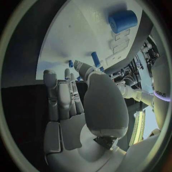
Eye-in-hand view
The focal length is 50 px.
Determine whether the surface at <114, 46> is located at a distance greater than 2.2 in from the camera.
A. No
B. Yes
B. Yes

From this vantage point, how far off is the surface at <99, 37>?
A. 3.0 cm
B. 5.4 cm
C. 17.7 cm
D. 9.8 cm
D. 9.8 cm

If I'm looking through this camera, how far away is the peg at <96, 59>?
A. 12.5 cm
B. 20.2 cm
A. 12.5 cm

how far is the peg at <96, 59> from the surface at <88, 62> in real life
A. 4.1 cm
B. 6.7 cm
B. 6.7 cm

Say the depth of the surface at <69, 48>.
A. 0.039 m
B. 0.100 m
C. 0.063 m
B. 0.100 m

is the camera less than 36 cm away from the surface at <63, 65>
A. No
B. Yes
B. Yes

